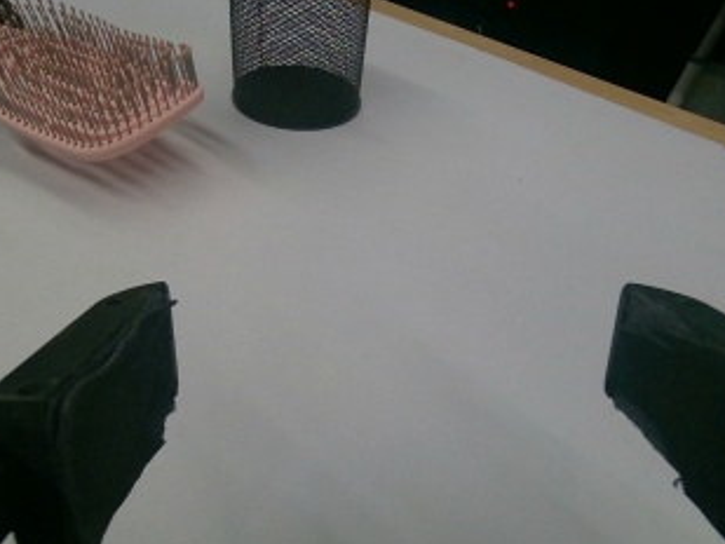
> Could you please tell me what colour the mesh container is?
Black
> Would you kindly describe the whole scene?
A pale tabletop holds a pink hairbrush with its bristles facing up and a dark mesh holder, both near the far side. Two dark gripper fingers reach in from the left and right, with nothing between them. Beyond the table's light brown edge, the background is mostly dark.
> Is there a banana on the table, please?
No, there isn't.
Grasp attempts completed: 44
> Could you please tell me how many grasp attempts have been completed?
44 grasp attempts
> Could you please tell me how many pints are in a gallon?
There are 8 pints in a gallon.
> How far is the brush @ 87,87 from where the picture was taken?
23.1 centimetres or so.
> how much behind pixel 690,357 is pixel 629,172
Depth difference is 23.8 centimetres.
